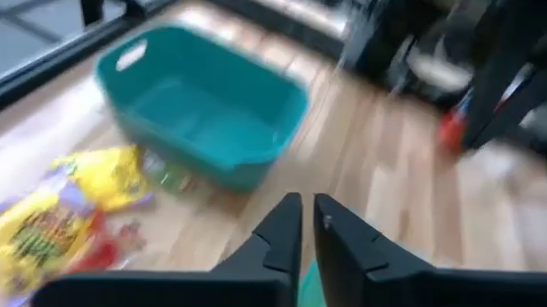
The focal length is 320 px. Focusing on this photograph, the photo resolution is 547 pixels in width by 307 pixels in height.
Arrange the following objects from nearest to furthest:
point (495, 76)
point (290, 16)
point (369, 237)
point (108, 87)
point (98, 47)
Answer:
point (369, 237)
point (495, 76)
point (108, 87)
point (98, 47)
point (290, 16)

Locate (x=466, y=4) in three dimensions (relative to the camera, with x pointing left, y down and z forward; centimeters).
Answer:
(-12.1, -9.3, 19.5)

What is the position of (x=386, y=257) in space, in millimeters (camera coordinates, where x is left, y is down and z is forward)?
(-23, 21, 63)

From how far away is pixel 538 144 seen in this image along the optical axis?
56.3 centimetres

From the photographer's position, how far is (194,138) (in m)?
0.386

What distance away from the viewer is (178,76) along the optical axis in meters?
0.430

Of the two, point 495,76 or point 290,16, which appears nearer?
point 495,76

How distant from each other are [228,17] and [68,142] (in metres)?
0.376

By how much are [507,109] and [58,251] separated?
0.322m

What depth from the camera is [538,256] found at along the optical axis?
1.364 ft

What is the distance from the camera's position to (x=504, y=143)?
575 millimetres

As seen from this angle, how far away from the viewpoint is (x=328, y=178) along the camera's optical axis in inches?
15.93

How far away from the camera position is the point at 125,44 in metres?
0.347

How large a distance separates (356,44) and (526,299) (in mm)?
602

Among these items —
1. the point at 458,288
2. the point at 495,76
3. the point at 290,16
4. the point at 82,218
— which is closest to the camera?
the point at 458,288

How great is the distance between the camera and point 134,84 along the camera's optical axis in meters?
0.380

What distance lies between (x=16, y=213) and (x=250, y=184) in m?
0.201

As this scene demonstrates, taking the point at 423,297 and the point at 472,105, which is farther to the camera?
the point at 472,105

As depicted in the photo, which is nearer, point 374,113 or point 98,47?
point 98,47

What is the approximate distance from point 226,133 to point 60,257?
21.5 centimetres

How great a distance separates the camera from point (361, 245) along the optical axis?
69 mm

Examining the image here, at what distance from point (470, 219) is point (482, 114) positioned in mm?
318

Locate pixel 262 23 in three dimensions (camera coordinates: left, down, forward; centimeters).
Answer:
(2.0, -24.4, 59.6)
